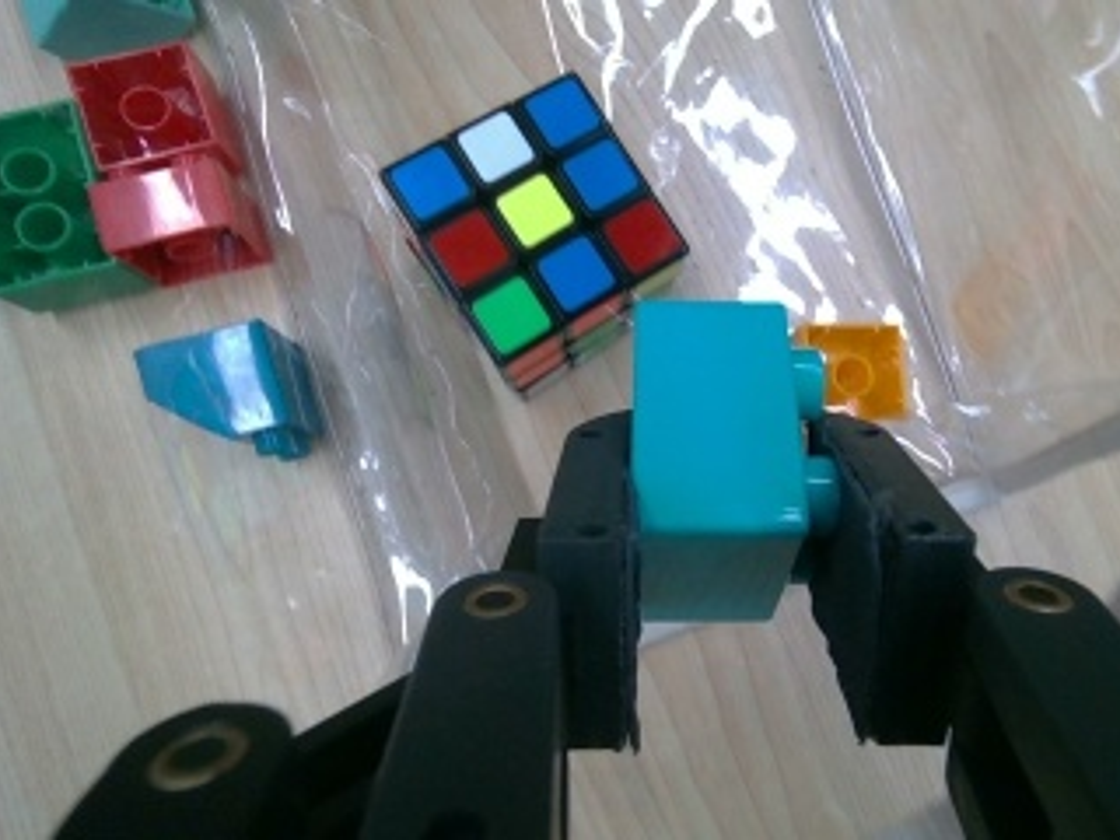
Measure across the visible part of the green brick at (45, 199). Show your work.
Physical size ≈ 5.2 cm
Opposite edges: (23, 112), (72, 306)
Size in pixels = √((72 − 23)² + (306 − 112)²) = 200 px
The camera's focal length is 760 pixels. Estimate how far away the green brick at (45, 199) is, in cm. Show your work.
Distance = focal length × physical size / size in pixels = 760 × 5.2 / 200 = 19.8 cm
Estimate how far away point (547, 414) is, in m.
0.24
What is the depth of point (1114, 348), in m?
0.27
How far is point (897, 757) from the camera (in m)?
0.24
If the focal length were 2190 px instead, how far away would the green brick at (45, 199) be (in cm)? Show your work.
Distance = focal length × physical size / size in pixels = 2190 × 5.2 / 200 = 56.9 cm
